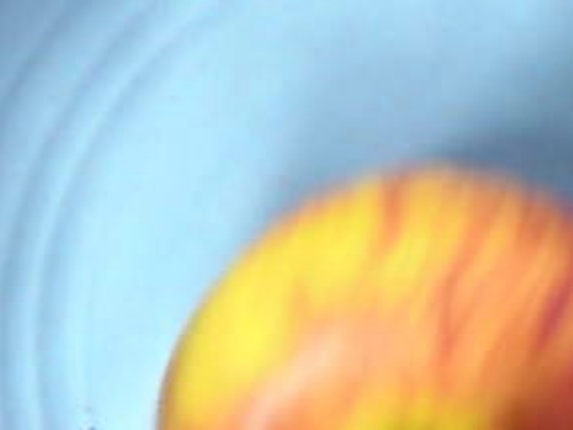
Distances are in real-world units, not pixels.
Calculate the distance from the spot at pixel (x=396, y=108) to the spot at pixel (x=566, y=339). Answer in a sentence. I get 7.4 centimetres.
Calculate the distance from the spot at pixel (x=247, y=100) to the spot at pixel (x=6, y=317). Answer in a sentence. I get 5.8 centimetres.
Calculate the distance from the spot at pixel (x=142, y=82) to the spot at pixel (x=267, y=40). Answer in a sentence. I get 2.3 centimetres.
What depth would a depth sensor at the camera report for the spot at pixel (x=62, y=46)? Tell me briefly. About 16.1 centimetres from the camera.
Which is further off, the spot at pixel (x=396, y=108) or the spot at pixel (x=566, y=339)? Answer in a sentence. The spot at pixel (x=396, y=108) is more distant.
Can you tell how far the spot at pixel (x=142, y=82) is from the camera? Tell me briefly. Depth: 16.7 centimetres.
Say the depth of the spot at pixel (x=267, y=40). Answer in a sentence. The spot at pixel (x=267, y=40) sits about 16.6 centimetres away.
